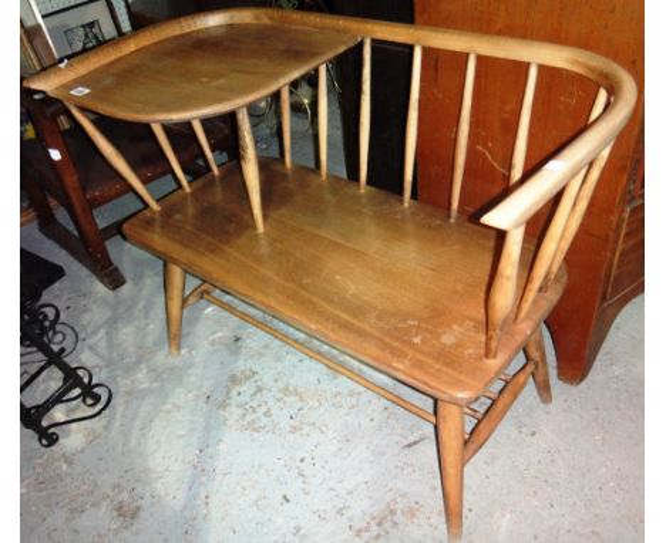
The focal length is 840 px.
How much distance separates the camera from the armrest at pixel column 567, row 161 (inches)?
45.1 in

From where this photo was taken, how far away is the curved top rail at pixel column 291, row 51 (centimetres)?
156.2 cm

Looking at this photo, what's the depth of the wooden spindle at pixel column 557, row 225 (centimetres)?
122.2 cm

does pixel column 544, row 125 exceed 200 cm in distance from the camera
no

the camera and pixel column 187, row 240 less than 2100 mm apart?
yes

